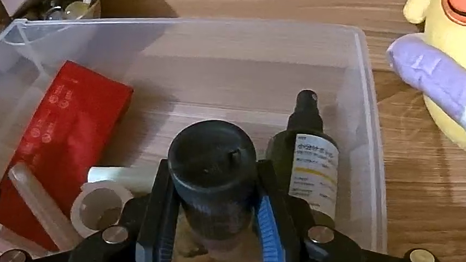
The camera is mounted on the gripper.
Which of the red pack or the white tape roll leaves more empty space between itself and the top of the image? the white tape roll
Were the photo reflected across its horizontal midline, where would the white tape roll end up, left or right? left
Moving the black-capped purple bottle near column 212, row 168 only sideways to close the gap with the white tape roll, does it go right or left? left
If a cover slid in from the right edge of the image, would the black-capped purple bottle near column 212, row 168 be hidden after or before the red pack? before
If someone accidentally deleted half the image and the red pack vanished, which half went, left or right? left
